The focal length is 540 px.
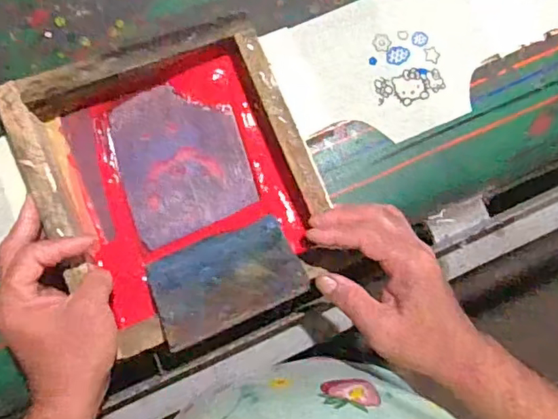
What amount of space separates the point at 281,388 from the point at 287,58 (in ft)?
1.034

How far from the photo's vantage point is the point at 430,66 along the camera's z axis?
549mm

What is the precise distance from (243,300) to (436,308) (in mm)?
153

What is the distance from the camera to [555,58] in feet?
1.846

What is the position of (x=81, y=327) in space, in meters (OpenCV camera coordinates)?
(-0.152, 0.091, 0.420)

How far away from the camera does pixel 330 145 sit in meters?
0.532

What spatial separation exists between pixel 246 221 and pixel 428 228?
7.26 inches

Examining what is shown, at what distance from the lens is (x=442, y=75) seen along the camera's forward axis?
0.549 meters

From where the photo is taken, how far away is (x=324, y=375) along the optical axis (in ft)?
1.441

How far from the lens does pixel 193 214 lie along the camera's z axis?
518 mm

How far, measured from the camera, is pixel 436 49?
0.553 m

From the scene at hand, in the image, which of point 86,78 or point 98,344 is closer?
point 98,344

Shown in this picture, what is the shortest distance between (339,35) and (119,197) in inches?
10.78

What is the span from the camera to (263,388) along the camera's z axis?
43.2 cm

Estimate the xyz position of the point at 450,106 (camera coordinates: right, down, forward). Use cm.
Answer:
(17.6, -10.5, 54.5)

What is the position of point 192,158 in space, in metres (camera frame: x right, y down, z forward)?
(-0.084, -0.050, 0.525)

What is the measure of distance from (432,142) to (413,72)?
75 millimetres

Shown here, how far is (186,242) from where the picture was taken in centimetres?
51.0

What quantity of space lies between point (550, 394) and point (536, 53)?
0.351 metres

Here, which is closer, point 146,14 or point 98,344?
point 98,344

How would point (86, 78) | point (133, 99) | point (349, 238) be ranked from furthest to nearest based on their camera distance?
point (133, 99) → point (86, 78) → point (349, 238)

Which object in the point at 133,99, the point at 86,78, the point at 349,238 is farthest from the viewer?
the point at 133,99

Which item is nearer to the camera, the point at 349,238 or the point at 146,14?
the point at 349,238
